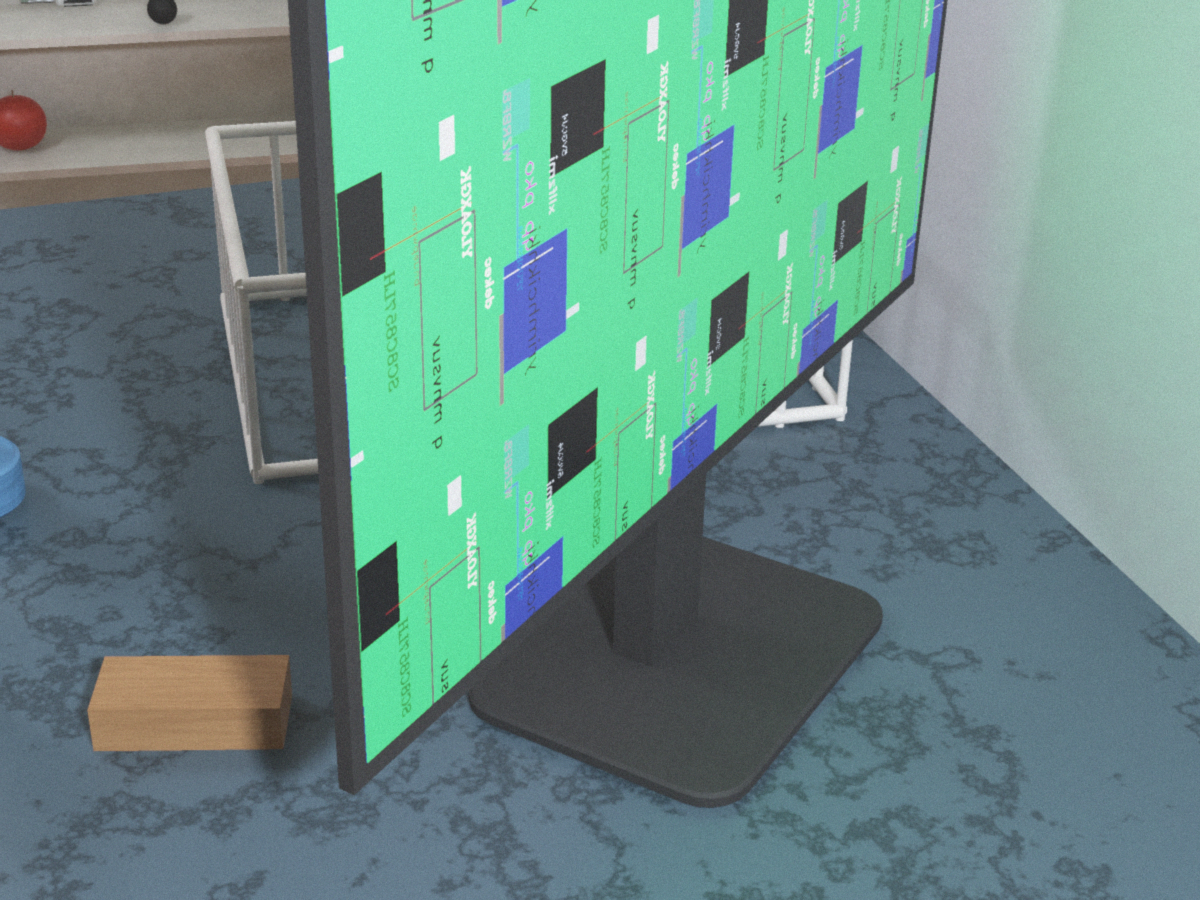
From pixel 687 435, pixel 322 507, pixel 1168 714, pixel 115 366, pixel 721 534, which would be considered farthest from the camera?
pixel 115 366

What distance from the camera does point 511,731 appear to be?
38.19 inches

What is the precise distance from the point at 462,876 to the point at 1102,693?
0.383m

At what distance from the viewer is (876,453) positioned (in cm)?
124.5

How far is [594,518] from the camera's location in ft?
2.856

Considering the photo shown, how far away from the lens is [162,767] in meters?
0.943

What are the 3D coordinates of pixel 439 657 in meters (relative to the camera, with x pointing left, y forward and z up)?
(0.069, 0.775, -0.089)

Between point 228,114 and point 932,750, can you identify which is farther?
point 228,114

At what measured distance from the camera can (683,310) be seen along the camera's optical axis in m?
0.893

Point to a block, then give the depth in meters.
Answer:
[191,703], 0.946 meters

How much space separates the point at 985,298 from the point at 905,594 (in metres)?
0.245

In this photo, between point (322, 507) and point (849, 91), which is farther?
point (849, 91)

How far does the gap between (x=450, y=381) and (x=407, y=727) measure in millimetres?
155

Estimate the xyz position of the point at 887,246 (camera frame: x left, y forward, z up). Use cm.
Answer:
(-18.0, 113.1, 12.8)

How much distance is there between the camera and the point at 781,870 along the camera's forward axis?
0.887 metres

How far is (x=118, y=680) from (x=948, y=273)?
640 mm

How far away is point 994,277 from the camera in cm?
121.5

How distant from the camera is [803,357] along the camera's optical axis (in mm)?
1056
